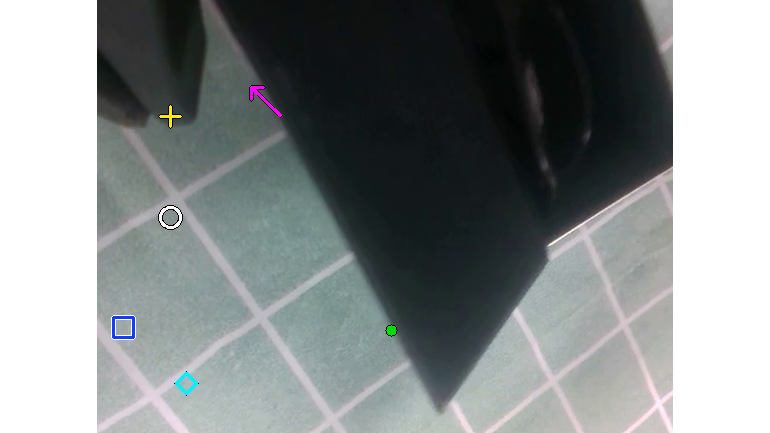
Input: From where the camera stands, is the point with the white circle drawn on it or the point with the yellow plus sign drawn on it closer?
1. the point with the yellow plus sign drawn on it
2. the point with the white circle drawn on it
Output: 1
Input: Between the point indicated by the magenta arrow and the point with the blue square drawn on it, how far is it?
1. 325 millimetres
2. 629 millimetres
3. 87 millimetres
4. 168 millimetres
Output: 3
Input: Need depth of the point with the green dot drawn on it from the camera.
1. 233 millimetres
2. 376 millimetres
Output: 1
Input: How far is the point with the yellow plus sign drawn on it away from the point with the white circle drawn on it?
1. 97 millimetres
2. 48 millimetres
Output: 1
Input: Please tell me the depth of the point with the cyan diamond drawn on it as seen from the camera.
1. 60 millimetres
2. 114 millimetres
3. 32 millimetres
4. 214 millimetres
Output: 4
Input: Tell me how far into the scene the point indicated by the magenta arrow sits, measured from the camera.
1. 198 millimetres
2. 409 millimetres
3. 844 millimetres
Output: 1
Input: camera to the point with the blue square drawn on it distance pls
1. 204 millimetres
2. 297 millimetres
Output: 1
